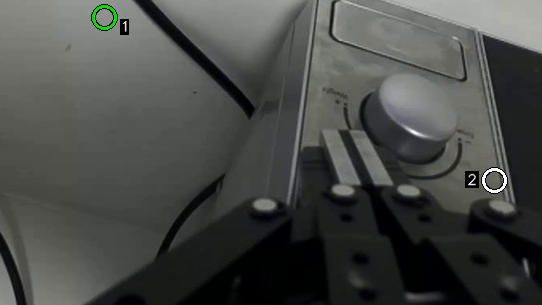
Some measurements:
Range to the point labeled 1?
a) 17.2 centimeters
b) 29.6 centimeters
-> b)
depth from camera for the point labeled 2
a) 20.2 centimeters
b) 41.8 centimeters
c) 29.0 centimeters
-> a)
